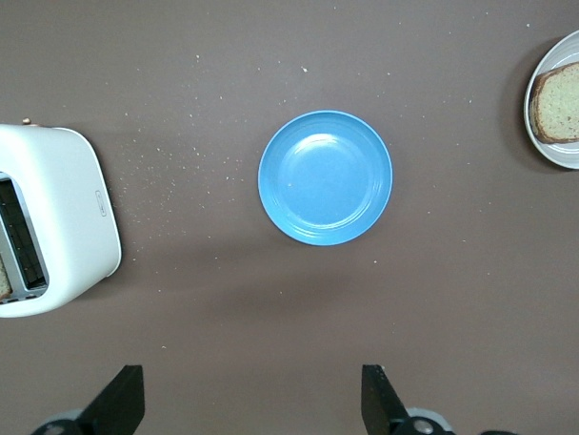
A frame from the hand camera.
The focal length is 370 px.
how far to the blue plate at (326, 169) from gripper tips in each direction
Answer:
8.3 cm to the right; 12.3 cm up; 40.2 cm forward
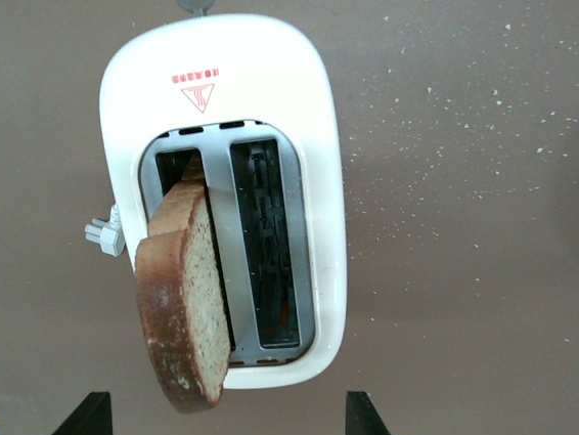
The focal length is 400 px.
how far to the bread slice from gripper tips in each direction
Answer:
2.0 cm to the left; 3.8 cm up; 0.3 cm forward
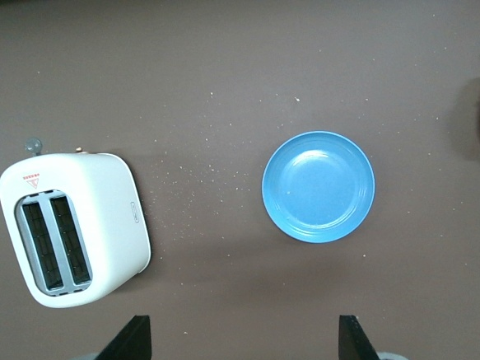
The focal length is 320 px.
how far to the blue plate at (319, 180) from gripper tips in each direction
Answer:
10.5 cm to the right; 6.3 cm up; 41.9 cm forward
